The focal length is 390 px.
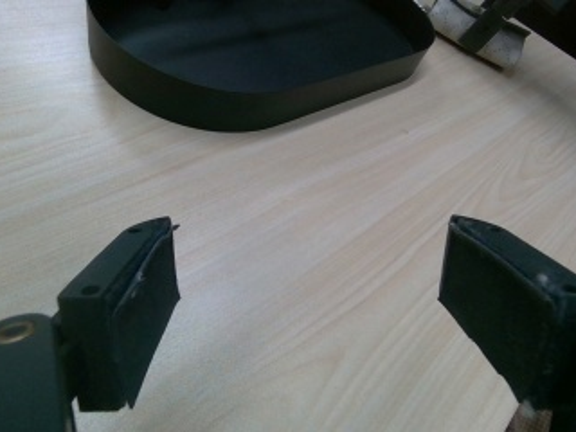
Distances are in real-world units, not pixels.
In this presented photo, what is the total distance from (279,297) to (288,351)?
0.02m

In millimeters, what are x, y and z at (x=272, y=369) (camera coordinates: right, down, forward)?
(-6, 62, 157)

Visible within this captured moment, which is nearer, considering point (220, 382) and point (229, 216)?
point (220, 382)

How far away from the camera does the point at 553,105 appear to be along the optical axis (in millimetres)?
403

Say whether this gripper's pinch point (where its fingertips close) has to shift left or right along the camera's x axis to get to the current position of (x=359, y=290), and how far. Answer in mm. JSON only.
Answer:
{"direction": "right", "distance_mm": 30}

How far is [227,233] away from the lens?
0.19m

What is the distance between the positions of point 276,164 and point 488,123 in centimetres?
21.4

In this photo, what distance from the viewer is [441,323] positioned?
0.20 metres

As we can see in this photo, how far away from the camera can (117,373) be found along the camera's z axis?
6.7 cm

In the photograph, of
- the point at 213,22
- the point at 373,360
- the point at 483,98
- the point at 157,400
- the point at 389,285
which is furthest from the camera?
the point at 483,98

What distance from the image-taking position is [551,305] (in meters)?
0.07

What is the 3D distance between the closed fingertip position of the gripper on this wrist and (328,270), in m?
0.08

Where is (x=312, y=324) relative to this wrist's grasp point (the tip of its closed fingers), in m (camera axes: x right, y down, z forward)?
(0.006, 0.041, 0.060)

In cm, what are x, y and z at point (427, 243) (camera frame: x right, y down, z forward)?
(8.0, 1.6, 22.7)

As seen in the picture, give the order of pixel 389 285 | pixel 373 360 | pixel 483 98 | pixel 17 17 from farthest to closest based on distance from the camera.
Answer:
1. pixel 483 98
2. pixel 17 17
3. pixel 389 285
4. pixel 373 360

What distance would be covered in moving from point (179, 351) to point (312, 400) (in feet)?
0.18

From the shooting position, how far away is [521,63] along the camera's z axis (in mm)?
442

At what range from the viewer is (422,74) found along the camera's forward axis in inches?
13.74

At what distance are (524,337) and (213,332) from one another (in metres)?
0.12

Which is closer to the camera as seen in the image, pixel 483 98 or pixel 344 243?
pixel 344 243

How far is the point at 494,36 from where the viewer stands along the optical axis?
0.40 metres

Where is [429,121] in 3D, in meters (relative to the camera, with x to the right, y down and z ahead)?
(0.109, -0.073, 0.307)

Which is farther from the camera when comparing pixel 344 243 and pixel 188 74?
pixel 188 74

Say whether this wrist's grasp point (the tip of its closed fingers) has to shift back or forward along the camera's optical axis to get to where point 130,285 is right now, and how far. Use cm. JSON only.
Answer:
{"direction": "back", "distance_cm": 4.1}

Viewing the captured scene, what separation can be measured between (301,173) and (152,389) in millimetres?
137

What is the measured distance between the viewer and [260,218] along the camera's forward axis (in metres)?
0.20

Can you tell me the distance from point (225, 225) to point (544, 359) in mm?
143
